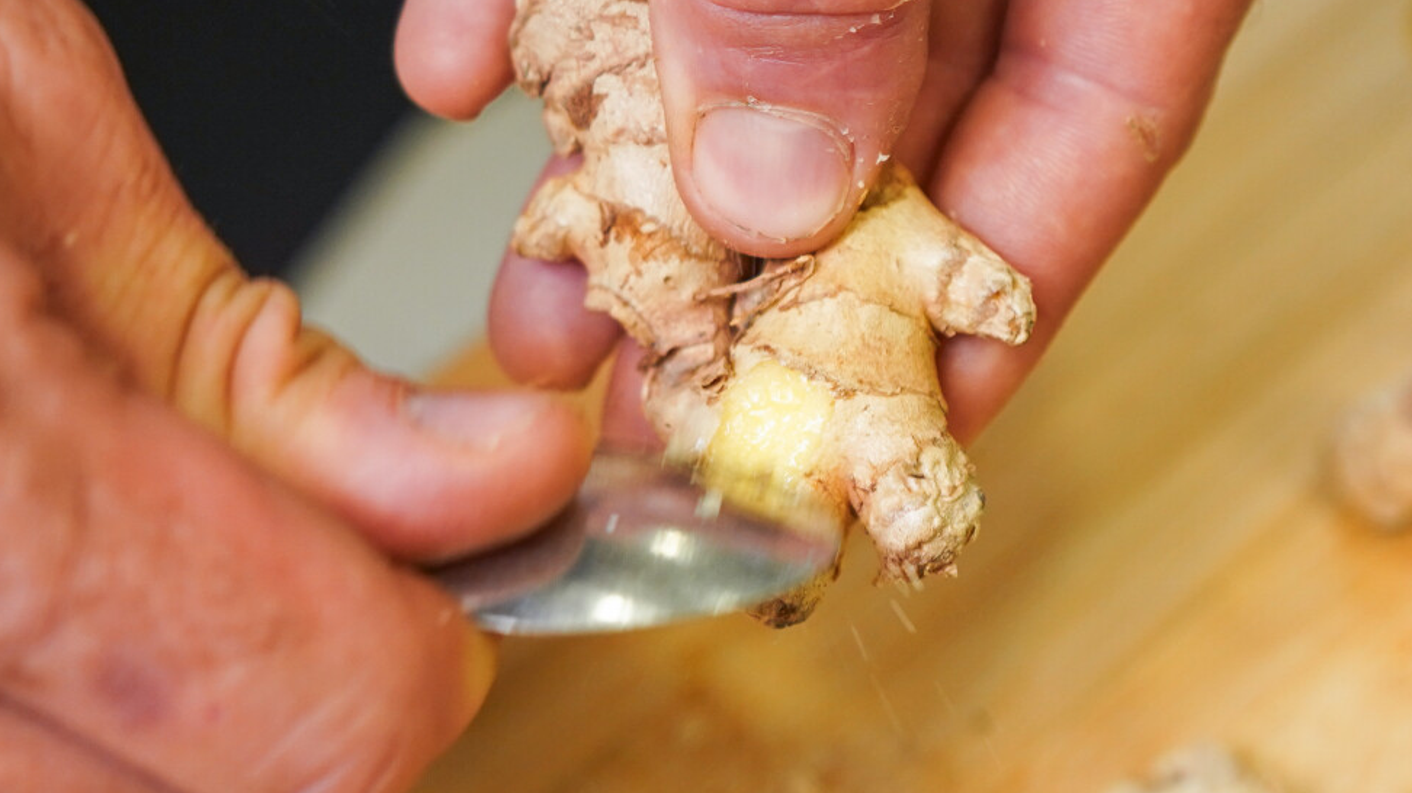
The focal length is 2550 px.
Depth of the ginger scrap located at (722,324) from the viewer? (in metres) A rough figure will do. Number only. 0.28
